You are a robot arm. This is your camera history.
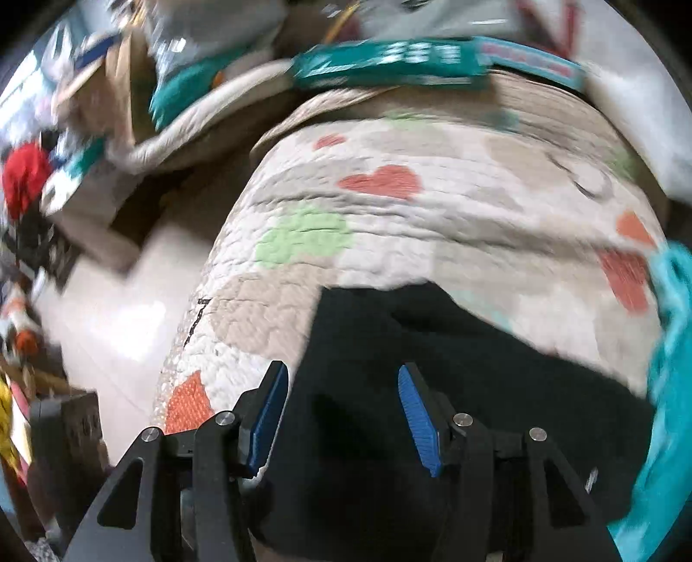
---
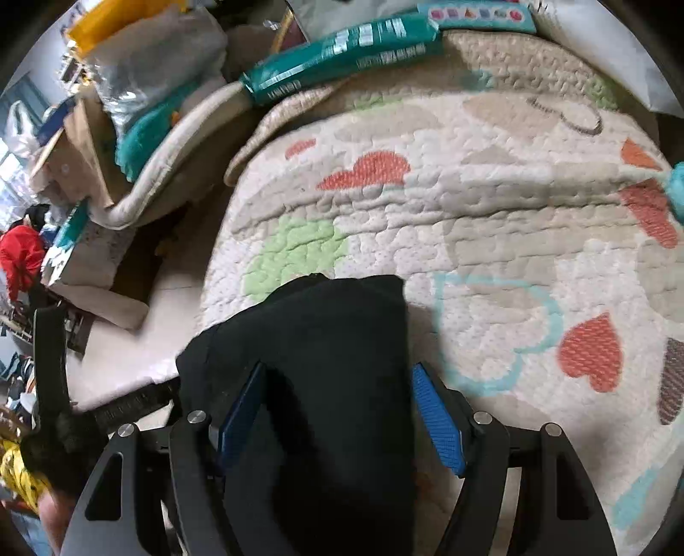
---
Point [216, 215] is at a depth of 1.001 m.
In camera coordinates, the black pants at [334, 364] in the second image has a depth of 0.117 m.
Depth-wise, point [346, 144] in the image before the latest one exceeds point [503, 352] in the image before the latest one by 0.155 m.
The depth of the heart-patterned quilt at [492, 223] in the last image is 0.177 m.
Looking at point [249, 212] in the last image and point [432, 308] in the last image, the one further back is point [249, 212] in the last image.
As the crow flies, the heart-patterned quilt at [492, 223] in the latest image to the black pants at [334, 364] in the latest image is 0.162 m.
